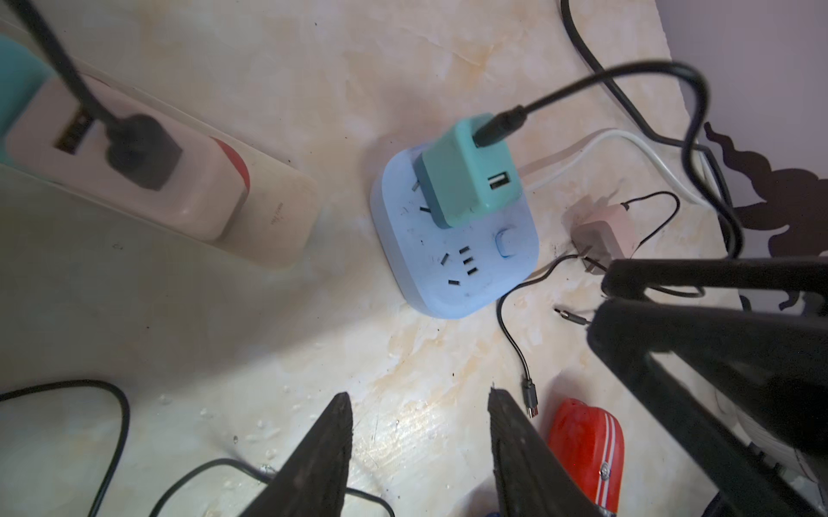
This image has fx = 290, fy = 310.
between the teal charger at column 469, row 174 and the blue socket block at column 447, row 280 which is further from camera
The more distant is the blue socket block.

